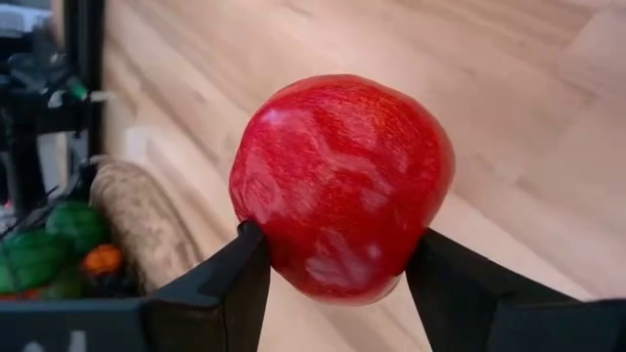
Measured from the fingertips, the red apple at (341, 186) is 1.2 inches away.
